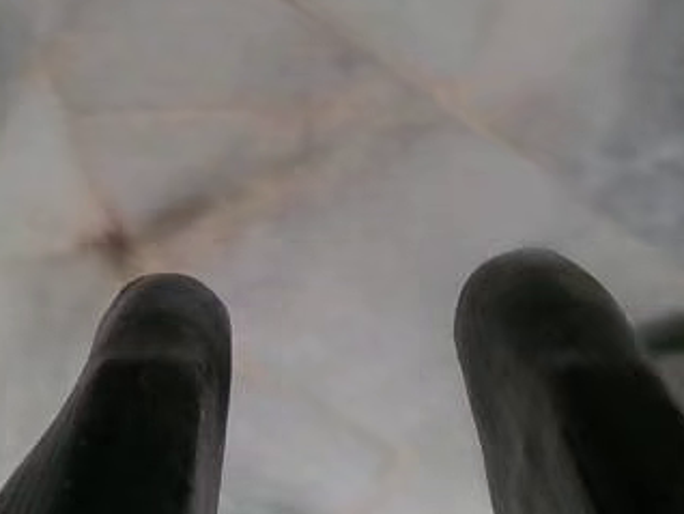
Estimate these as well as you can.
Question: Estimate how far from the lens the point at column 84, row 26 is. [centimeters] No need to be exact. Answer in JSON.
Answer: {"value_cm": 62}

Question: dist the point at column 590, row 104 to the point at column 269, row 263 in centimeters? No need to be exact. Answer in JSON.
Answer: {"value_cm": 25}

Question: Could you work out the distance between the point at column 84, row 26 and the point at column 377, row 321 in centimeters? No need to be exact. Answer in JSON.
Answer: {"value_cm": 30}

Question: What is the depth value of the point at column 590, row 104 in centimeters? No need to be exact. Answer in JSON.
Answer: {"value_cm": 62}

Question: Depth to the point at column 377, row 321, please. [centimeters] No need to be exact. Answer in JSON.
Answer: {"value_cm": 63}

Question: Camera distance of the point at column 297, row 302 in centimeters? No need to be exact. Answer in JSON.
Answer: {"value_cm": 63}

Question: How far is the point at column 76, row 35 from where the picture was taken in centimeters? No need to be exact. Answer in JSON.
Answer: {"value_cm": 62}

